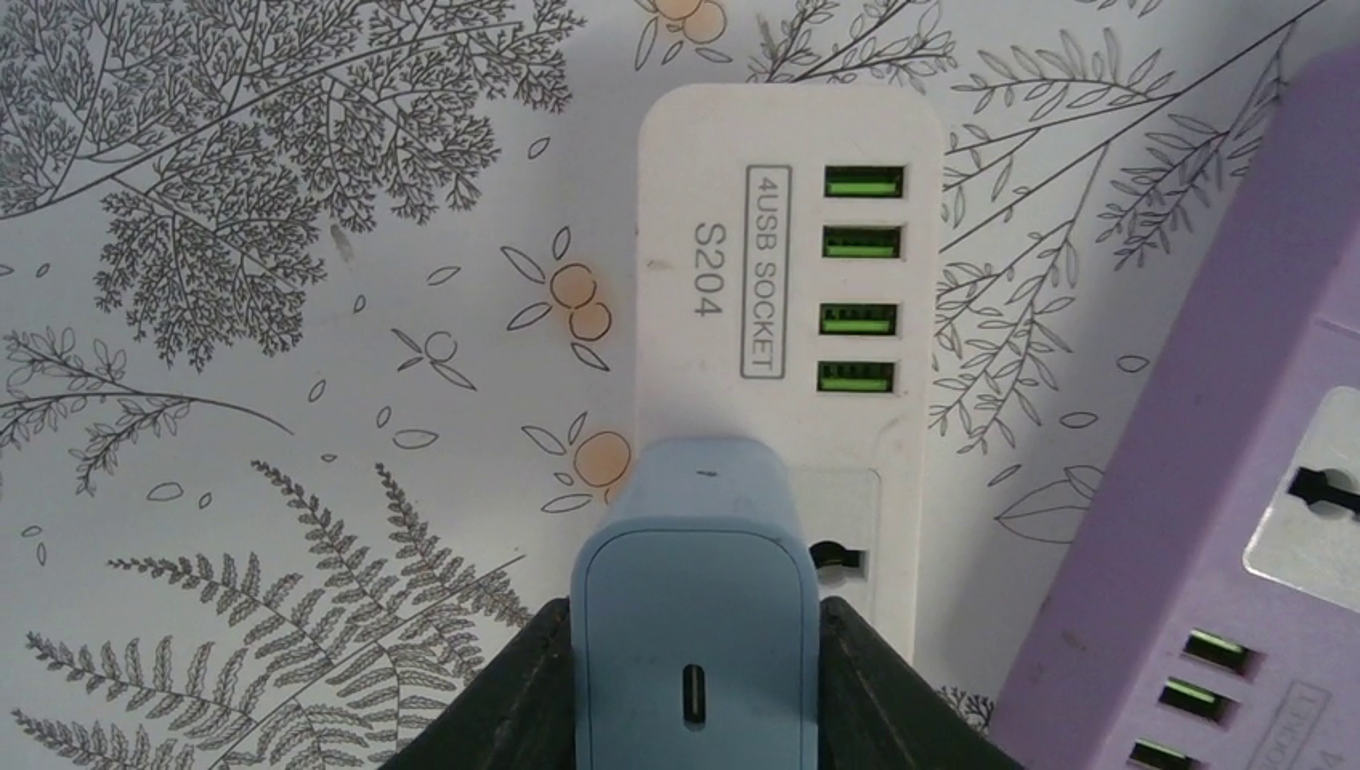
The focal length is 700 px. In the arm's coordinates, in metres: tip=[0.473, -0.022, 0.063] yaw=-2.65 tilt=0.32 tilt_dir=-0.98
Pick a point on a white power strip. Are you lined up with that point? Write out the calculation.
White power strip: at (791, 172)
Where the gripper would land: (696, 634)
Error right in the picture ≈ 0.015 m
Error up in the picture ≈ 0.066 m
Picture right, in the arm's axes = (cos(yaw), sin(yaw)) = (cos(-2.65), sin(-2.65)) = (-0.882, -0.472)
Picture up, in the arm's axes = (-sin(yaw), cos(yaw)) = (0.472, -0.882)
Move = error right · picture right + error up · picture up = 0.015 · (-0.882, -0.472) + 0.066 · (0.472, -0.882) = (0.018, -0.065) m
Target = tip + move = (0.473, -0.022) + (0.018, -0.065) = (0.491, -0.087) m
Distance to move = √(0.018² + (-0.065)²) = 0.067 m
Lined up (within 0.02 m)? 0.067 ≥ 0.02, so no
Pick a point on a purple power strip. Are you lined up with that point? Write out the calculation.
Purple power strip: at (1187, 669)
Where the gripper would land: (696, 634)
Error right in the picture ≈ 0.084 m
Error up in the picture ≈ -0.018 m
Picture right, in the arm's axes = (cos(yaw), sin(yaw)) = (cos(-2.65), sin(-2.65)) = (-0.882, -0.472)
Picture up, in the arm's axes = (-sin(yaw), cos(yaw)) = (0.472, -0.882)
Move = error right · picture right + error up · picture up = 0.084 · (-0.882, -0.472) + (-0.018) · (0.472, -0.882) = (-0.083, -0.024) m
Target = tip + move = (0.473, -0.022) + (-0.083, -0.024) = (0.390, -0.046) m
Distance to move = √((-0.083)² + (-0.024)²) = 0.086 m
Lined up (within 0.02 m)? 0.086 ≥ 0.02, so no
